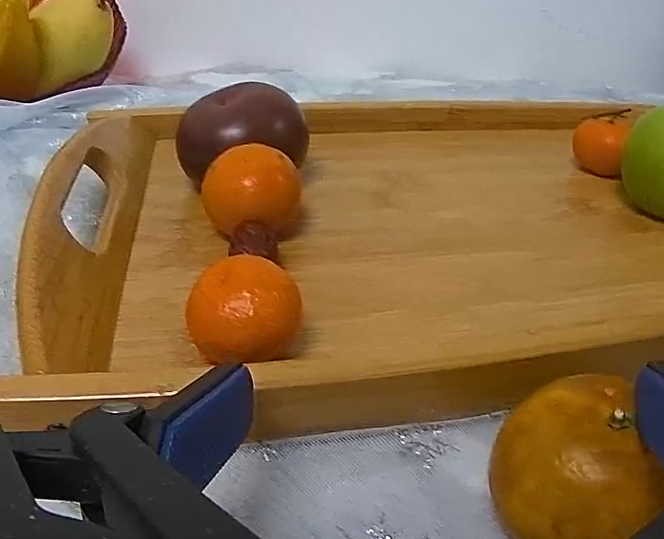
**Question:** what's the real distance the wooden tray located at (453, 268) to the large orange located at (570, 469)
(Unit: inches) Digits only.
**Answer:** 5.3

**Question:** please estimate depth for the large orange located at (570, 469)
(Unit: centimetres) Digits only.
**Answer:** 15.3

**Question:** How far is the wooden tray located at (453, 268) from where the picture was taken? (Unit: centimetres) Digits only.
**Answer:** 27.6

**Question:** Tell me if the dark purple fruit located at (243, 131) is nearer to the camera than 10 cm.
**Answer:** no

